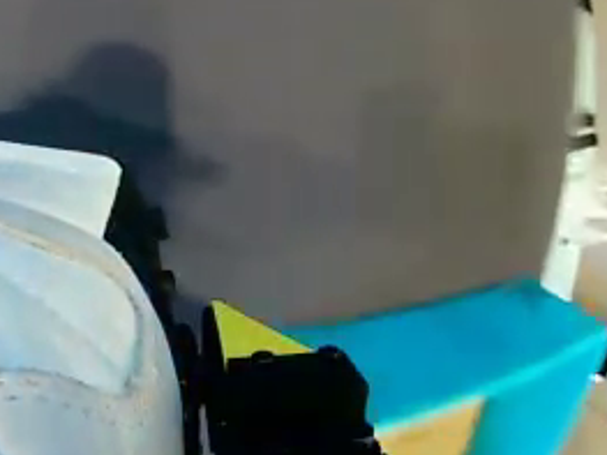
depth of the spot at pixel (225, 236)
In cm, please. 37.1
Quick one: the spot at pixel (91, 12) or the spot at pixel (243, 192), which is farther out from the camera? spot at pixel (243, 192)
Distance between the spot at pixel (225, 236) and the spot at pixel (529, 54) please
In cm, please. 33.7
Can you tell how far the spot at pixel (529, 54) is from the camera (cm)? 42.4
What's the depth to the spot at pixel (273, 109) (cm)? 34.7
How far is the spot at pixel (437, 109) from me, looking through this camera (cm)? 40.1
